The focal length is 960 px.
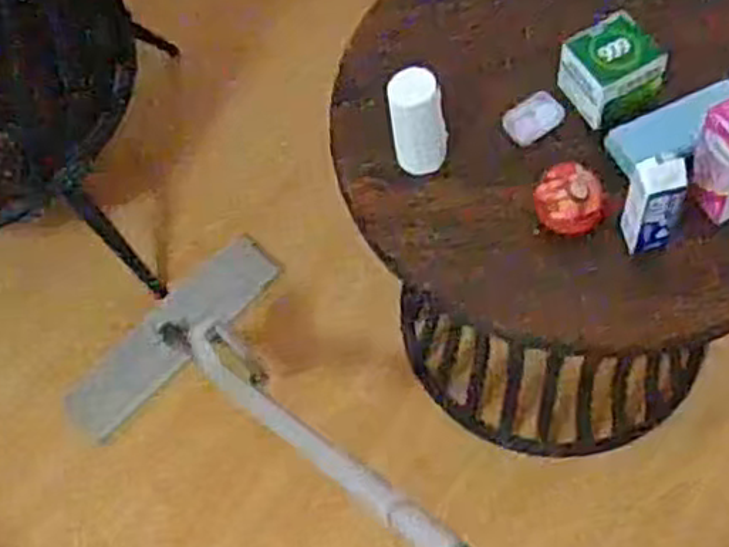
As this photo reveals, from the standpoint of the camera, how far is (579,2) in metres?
1.073

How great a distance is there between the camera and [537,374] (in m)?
1.331

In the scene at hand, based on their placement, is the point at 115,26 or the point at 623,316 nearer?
the point at 623,316

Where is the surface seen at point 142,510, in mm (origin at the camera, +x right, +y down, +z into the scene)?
(-354, 379, 1591)

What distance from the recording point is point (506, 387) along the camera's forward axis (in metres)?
1.384

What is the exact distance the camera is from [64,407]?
64.71 inches

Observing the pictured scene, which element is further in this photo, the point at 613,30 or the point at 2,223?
the point at 2,223

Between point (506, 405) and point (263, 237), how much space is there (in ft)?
1.676

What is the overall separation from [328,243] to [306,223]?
53 millimetres

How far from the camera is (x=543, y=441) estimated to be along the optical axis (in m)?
1.426

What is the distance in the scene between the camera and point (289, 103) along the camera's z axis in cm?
170.5

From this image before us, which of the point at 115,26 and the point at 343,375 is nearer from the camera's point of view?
the point at 115,26

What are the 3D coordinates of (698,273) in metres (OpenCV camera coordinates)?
(0.414, 0.000, 1.172)

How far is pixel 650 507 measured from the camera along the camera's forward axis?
1552mm

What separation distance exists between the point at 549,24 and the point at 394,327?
0.685 m

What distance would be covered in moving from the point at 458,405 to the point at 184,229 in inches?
22.14

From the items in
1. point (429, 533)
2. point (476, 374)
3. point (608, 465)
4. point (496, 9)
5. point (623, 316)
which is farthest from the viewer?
point (608, 465)

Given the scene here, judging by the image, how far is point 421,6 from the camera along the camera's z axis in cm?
112.7

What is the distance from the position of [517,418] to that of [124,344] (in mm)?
673

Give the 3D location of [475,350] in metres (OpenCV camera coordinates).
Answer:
(0.161, 0.109, 1.384)

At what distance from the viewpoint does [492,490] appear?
64.89 inches

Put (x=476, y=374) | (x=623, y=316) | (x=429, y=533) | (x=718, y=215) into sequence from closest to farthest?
(x=429, y=533), (x=718, y=215), (x=623, y=316), (x=476, y=374)

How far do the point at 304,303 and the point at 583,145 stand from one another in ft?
2.259
